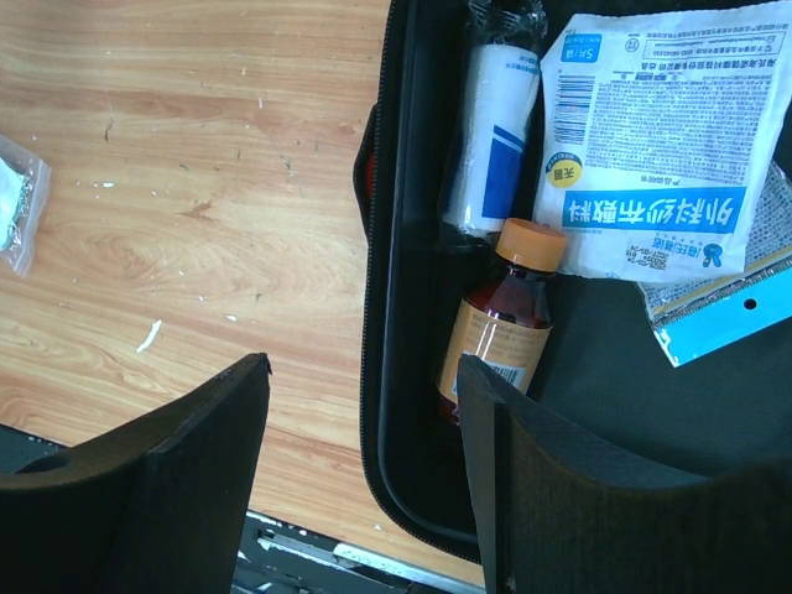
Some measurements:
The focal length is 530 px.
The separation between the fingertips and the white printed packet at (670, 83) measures 16.2 cm.
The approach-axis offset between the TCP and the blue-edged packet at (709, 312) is 6.7 cm.
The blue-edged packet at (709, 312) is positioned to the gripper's right.
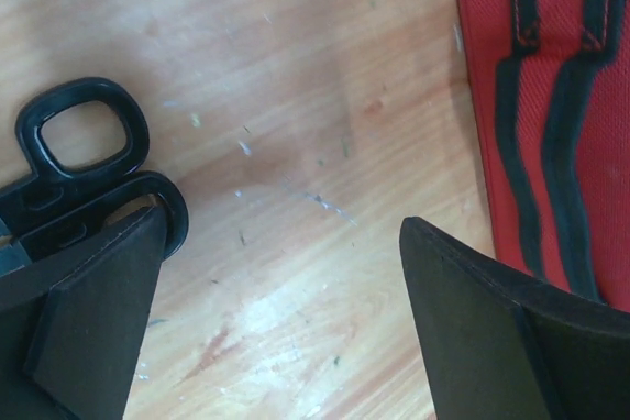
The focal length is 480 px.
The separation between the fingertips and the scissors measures 6.7 cm.
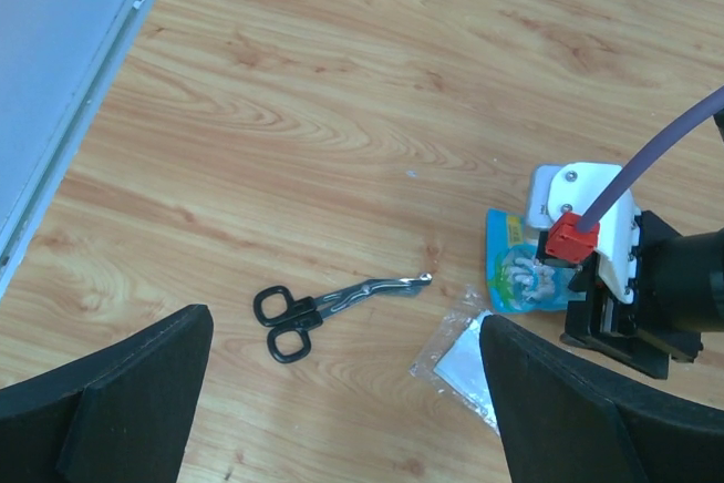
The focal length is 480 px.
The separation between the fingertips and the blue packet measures 28.4 cm.
